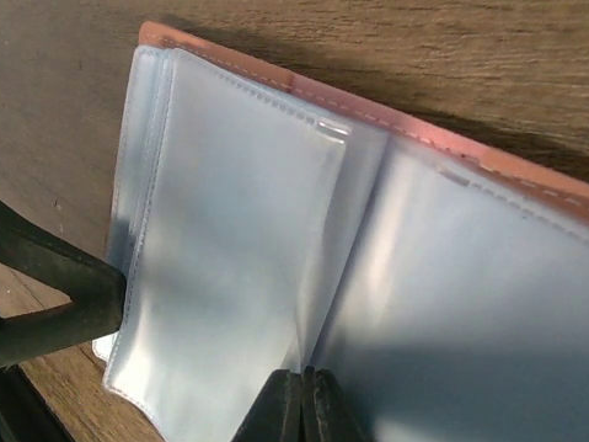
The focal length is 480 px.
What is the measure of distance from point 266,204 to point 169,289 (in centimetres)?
4.4

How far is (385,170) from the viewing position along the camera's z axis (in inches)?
3.14

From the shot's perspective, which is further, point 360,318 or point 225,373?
point 225,373

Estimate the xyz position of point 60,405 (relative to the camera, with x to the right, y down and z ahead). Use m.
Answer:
(-0.099, 0.078, 0.200)

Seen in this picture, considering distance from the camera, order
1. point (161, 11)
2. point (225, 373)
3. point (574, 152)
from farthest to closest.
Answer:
point (161, 11)
point (225, 373)
point (574, 152)

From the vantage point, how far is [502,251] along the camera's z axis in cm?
6.7

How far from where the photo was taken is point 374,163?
80 mm

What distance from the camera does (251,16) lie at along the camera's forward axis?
109 millimetres

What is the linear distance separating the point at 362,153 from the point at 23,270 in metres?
0.10

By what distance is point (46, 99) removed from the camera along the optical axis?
7.58 inches

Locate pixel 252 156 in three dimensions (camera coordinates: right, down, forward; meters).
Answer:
(-0.009, -0.013, 0.099)

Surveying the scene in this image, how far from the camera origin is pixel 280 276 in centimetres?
9.5

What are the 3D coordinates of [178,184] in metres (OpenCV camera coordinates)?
(-0.029, -0.009, 0.118)

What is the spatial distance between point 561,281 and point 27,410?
0.27 metres

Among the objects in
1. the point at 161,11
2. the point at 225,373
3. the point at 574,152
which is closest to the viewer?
the point at 574,152

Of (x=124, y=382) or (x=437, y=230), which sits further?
(x=124, y=382)

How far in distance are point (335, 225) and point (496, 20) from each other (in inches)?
1.62

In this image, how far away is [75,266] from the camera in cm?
12.3

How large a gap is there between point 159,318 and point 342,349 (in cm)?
6.1

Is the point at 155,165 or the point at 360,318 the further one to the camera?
the point at 155,165

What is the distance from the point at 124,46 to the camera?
149 millimetres

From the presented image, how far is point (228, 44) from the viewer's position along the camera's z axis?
115 millimetres
